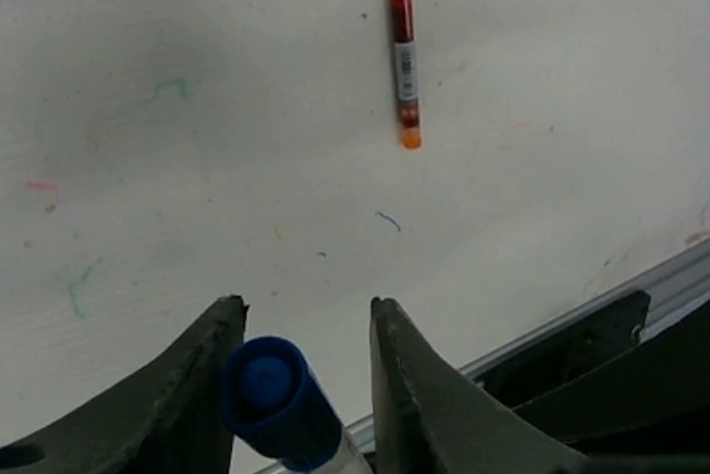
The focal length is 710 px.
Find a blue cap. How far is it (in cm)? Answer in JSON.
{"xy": [274, 404], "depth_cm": 11.8}
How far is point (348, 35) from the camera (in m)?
0.322
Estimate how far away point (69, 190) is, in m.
0.267
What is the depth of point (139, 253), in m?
0.296
